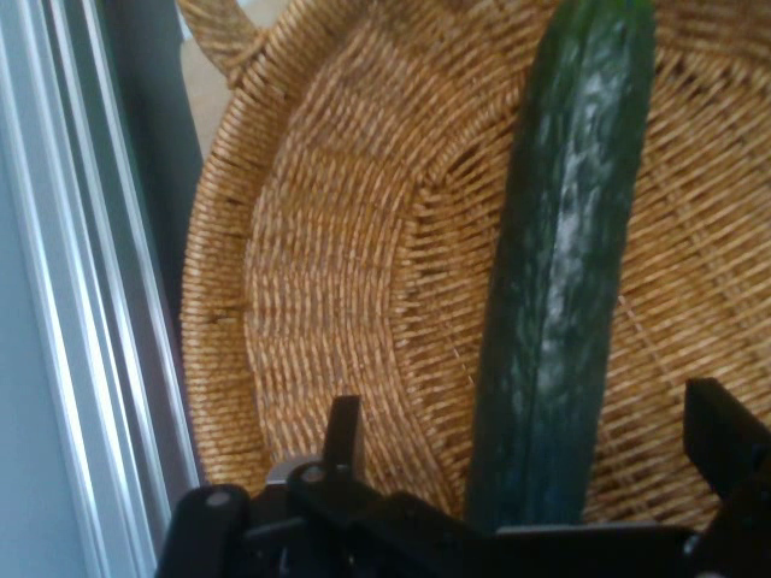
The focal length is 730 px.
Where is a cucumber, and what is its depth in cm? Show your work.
Location: (559, 289)
Opposite edges: (497, 254), (621, 274)
Size in the image = √((621 - 497)² + (274 - 254)²) = 126 px
Actual size ≈ 3.5 cm
Distance from the camera = focal length × actual size / size in the image = 730 × 3.5 / 126 = 20.3 cm
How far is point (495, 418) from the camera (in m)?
0.208
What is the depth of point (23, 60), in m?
0.432
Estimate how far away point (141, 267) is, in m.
0.426
